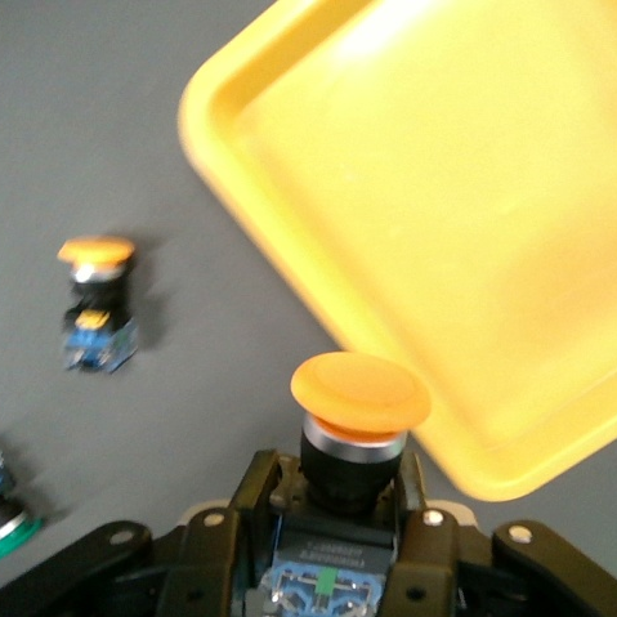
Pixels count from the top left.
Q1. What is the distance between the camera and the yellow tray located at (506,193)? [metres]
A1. Its depth is about 0.315 m.

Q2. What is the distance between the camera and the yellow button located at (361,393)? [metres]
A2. Its depth is about 0.139 m.

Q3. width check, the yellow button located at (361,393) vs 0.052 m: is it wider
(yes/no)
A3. No

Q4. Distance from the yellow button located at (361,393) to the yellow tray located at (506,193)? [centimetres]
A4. My estimate is 22.1 cm.

